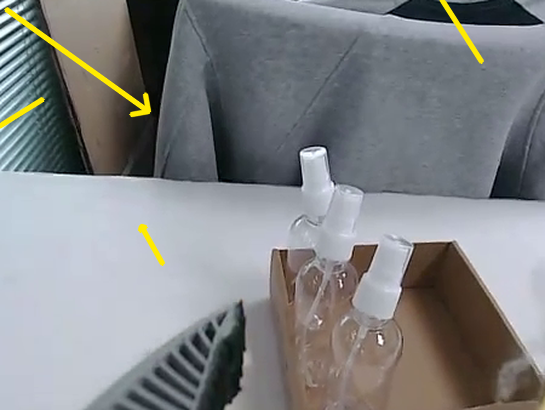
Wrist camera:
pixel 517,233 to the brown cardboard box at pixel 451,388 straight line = 22.3 centimetres.
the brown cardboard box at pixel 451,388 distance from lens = 38.6 centimetres.
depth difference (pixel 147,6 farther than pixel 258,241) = 105.6 centimetres.
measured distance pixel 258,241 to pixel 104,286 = 14.3 centimetres.
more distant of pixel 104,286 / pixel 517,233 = Pixel 517,233.
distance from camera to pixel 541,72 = 51.6 centimetres.
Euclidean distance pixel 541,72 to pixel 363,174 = 19.5 centimetres.
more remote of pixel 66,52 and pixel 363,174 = Pixel 66,52.
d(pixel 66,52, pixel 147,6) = 43.7 centimetres.
